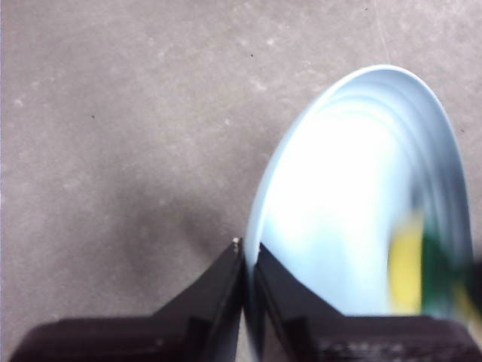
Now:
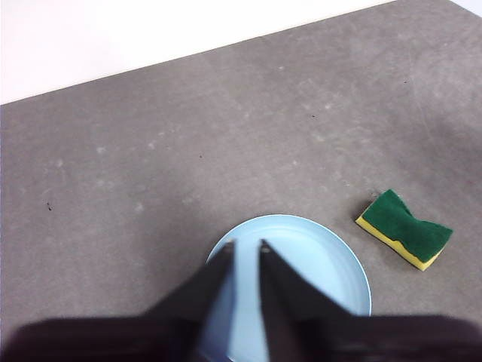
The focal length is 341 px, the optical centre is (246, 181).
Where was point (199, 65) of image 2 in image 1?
out of view
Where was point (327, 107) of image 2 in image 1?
[270, 42]
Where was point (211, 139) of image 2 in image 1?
[109, 89]
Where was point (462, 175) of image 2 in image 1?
hidden
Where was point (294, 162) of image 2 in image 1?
[226, 121]
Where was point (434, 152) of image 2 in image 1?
hidden
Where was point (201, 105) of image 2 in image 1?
[96, 39]
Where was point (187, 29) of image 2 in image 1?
out of view
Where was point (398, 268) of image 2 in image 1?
hidden
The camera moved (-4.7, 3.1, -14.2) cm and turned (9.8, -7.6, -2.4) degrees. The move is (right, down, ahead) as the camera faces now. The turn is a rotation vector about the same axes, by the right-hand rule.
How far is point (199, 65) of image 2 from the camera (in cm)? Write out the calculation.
Match in image 1: out of view, so can't triangulate
Depth by eye: about 75.5 cm
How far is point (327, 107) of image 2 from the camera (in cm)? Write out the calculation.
Match in image 1: (270, 42)
Lens distortion: small
Without the rotation = (270, 42) rotated by (-9.8, 7.6, 2.4) degrees = (318, 106)
Parallax in x = 318 - 327 = -9 px, too small to triangulate
Depth by eye: about 67.4 cm
